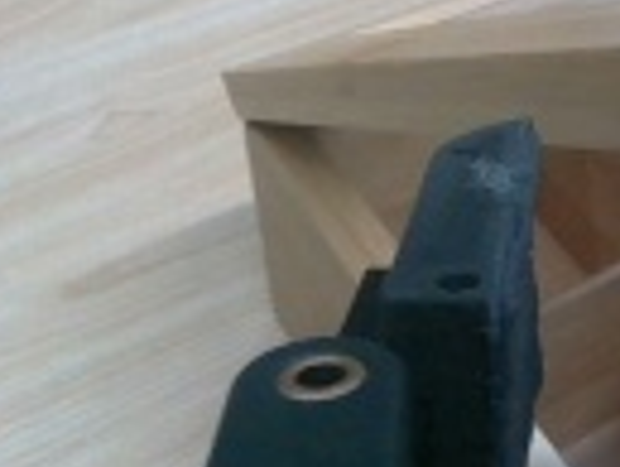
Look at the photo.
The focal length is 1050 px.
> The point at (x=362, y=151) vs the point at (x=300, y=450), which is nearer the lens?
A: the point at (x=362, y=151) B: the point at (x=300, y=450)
B
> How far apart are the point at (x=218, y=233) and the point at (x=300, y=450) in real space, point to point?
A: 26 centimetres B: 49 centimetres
A
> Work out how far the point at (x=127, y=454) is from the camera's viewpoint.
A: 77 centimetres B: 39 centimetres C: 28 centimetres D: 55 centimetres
C
